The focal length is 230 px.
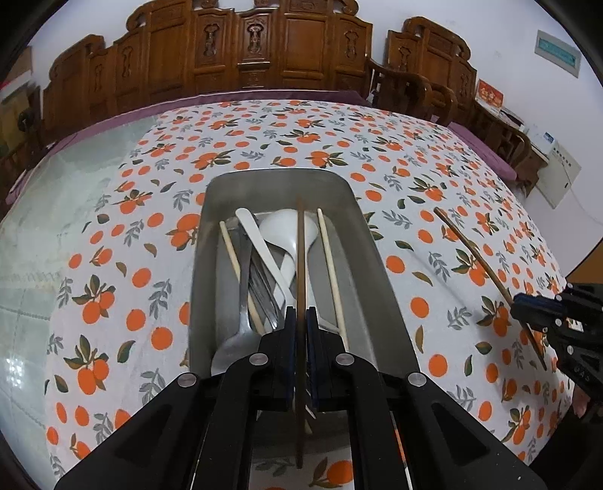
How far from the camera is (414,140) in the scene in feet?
1.383

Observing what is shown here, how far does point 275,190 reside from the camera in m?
0.213

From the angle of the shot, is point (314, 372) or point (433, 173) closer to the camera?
point (314, 372)

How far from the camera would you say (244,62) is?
0.800 m

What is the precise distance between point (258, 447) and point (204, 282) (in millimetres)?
122

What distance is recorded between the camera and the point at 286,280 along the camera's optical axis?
181mm

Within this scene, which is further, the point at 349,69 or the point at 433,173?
the point at 349,69

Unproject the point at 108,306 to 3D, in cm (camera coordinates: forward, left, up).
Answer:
(15.6, 17.8, -4.6)

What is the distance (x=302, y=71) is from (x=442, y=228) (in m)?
1.087

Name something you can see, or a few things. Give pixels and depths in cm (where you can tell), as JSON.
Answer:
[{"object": "metal tray", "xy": [371, 249], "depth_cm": 15.8}, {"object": "dark brown chopstick", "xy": [300, 256]}, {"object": "white spoon", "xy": [281, 230], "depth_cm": 19.6}]

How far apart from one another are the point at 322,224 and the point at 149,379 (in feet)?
0.679

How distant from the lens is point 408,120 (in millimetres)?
511

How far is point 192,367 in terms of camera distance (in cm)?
10.9

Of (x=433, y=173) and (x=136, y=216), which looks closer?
(x=136, y=216)

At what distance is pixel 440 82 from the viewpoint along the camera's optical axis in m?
0.910

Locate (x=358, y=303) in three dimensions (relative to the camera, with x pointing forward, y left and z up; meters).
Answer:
(0.184, -0.048, -0.038)

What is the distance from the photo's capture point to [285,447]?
11.5 cm

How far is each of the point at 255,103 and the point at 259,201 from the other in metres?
0.398
